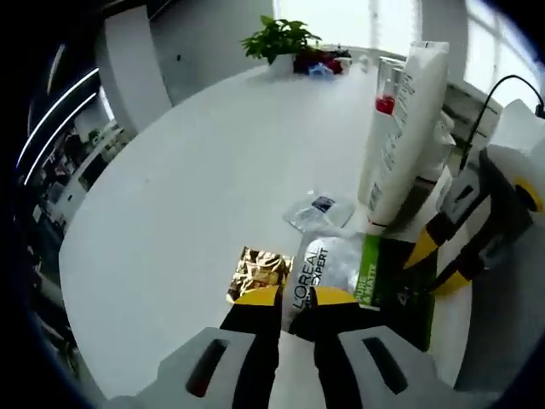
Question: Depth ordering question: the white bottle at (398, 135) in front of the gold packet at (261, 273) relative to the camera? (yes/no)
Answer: yes

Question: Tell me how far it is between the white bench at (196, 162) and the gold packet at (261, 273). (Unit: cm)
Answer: 25.9 cm

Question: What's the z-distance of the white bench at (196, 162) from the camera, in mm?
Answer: The camera is 310 mm from the white bench at (196, 162).

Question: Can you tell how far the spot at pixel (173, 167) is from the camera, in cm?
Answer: Looks like 31.6 cm.

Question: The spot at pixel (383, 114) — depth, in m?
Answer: Around 0.119 m.

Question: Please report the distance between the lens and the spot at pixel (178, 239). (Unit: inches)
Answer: Close to 8.1 in.

